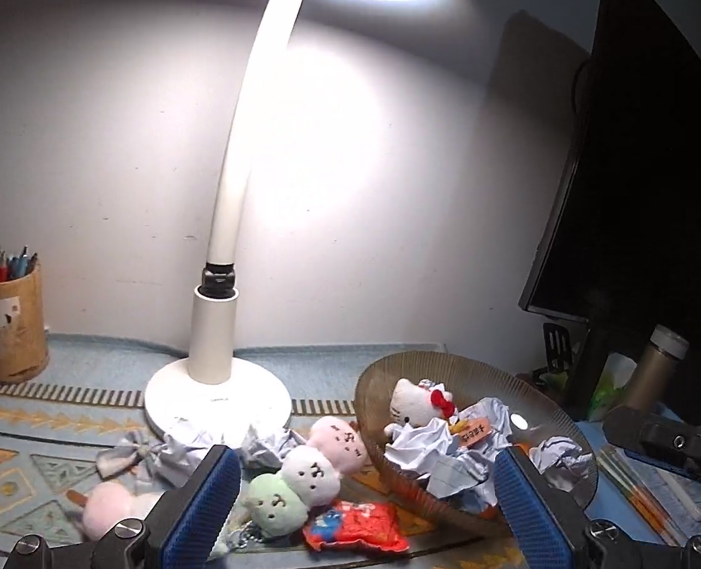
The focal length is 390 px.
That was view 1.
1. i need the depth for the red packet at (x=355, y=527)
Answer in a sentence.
I'd say 25.5 cm.
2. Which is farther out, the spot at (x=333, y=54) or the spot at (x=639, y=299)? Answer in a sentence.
The spot at (x=639, y=299) sits farther back.
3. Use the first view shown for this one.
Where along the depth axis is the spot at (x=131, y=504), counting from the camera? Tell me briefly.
20.5 cm from the camera.
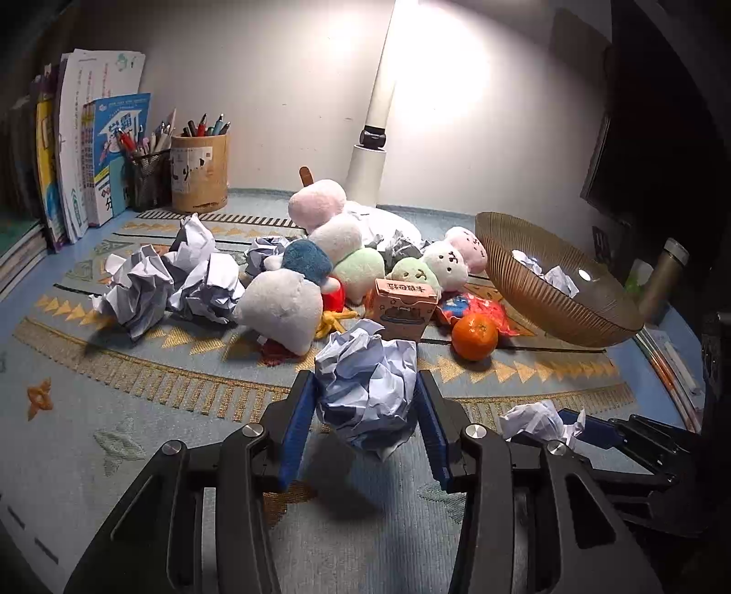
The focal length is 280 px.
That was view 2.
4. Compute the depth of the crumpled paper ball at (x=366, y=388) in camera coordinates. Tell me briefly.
Approximately 10.9 cm.
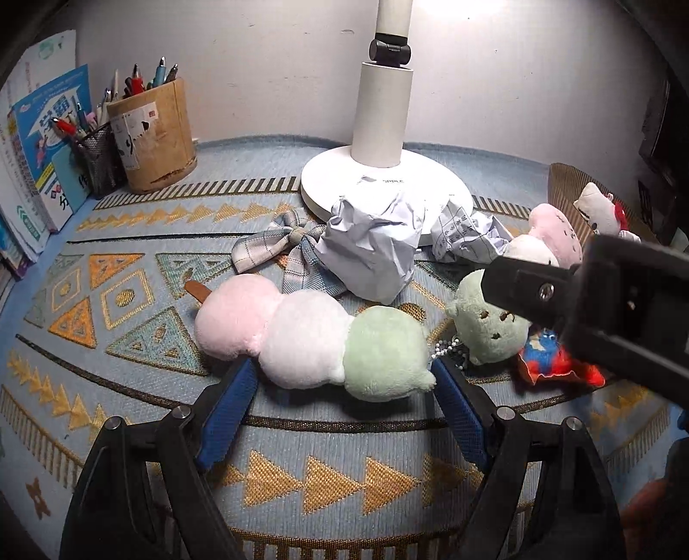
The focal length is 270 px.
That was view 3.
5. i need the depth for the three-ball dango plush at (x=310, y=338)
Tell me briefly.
Somewhere near 10.7 cm.
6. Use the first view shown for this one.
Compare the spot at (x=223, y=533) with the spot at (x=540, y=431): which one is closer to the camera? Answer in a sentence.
Pretty sure it's the spot at (x=223, y=533).
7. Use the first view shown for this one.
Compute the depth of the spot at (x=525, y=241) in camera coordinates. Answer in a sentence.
The depth is 54.3 cm.
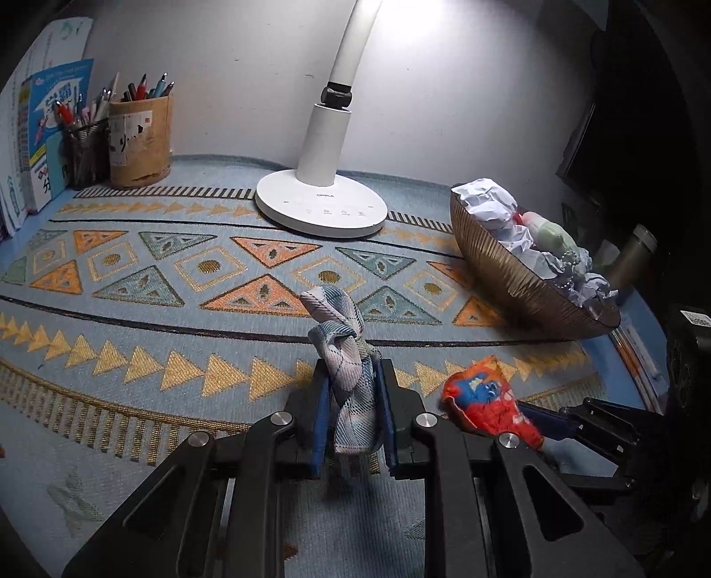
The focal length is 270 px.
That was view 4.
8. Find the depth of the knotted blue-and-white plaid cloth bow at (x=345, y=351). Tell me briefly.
Depth: 11.1 cm.
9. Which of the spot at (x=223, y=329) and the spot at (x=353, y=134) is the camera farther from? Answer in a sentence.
I think the spot at (x=353, y=134).
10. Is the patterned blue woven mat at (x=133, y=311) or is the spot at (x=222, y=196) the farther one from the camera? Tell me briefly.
Probably the spot at (x=222, y=196).
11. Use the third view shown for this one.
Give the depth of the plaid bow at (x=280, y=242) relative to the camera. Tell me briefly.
Close to 16.7 cm.
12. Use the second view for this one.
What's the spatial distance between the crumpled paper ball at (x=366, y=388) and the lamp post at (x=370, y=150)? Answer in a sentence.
That's roughly 32.1 cm.
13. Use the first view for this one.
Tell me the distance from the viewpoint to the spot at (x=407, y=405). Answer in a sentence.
The camera is 34.6 cm from the spot at (x=407, y=405).
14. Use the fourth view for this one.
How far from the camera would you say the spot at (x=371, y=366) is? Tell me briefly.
About 11.5 cm.
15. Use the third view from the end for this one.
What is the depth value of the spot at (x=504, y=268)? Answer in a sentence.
I'd say 25.0 cm.
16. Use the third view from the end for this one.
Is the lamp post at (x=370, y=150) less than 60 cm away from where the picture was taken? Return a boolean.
True
